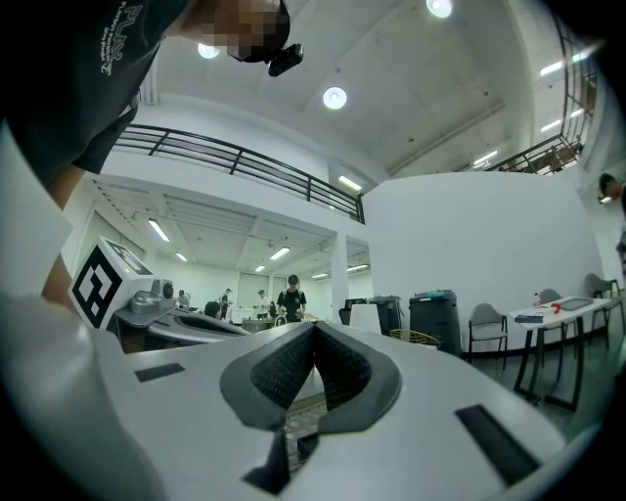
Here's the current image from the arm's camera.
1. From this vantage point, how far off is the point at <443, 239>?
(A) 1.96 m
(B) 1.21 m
(A) 1.96 m
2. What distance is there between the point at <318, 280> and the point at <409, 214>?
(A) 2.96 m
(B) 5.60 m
(B) 5.60 m
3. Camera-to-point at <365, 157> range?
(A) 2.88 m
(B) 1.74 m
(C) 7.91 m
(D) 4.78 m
(D) 4.78 m
